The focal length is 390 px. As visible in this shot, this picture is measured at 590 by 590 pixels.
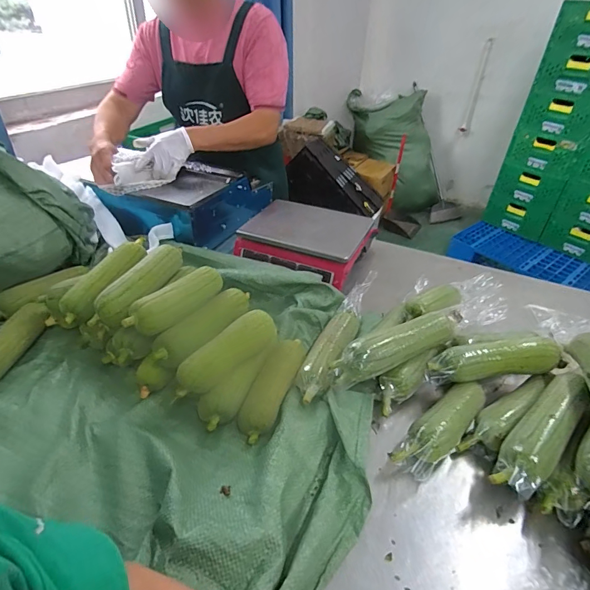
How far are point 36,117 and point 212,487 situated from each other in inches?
56.27

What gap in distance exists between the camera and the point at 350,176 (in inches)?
92.80

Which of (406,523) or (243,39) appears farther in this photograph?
(243,39)

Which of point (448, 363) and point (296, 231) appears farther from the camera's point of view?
point (296, 231)

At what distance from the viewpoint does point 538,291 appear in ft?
3.216

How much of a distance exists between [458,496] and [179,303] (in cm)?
52.6

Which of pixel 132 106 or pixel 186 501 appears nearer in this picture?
pixel 186 501

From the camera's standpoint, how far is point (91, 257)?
94.5 cm

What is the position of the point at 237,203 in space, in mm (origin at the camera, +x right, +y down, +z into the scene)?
(-168, -267, 1123)

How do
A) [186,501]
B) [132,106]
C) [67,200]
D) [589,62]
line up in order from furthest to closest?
[589,62], [132,106], [67,200], [186,501]

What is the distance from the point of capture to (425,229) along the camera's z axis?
2.805 meters

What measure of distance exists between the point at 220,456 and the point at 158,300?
26.5 centimetres

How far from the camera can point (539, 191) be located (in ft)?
7.650

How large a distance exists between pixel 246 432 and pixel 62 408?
1.000 feet

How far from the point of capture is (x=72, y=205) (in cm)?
85.7

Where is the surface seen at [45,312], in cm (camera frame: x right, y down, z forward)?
(-49.5, 3.5, 76.5)

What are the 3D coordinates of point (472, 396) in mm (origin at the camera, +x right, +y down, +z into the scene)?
(290, 166, 629)

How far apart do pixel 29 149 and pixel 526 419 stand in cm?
164.4

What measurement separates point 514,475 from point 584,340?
26.3cm

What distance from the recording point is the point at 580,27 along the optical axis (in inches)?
74.66

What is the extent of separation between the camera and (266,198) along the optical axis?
1.300 metres

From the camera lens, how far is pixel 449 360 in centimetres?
64.3

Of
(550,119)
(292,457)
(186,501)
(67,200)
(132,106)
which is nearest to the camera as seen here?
(186,501)
